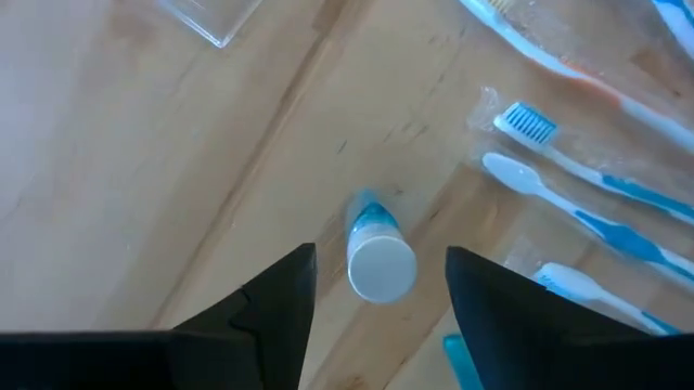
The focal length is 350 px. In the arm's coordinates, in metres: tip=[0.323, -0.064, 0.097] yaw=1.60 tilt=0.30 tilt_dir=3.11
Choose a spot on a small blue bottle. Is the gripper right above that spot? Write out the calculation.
Small blue bottle: at (378, 249)
Going straight down, the gripper lands at: (382, 259)
Gap right in the picture ≈ -0.002 m
Gap up in the picture ≈ 0.003 m
Picture right, in the arm's axes = (cos(yaw), sin(yaw)) = (cos(1.60), sin(1.60)) = (-0.029, 1.000)
Picture up, in the arm's axes = (-sin(yaw), cos(yaw)) = (-1.000, -0.029)
Move = gap right × picture right + gap up × picture up = -0.002 × (-0.029, 1.000) + 0.003 × (-1.000, -0.029) = (-0.003, -0.002) m
Target = tip + move = (0.323, -0.064) + (-0.003, -0.002) = (0.320, -0.066) m
Distance to move = √((-0.003)² + (-0.002)²) = 0.004 m
Lined up (within 0.02 m)? 0.004 < 0.02, so yes
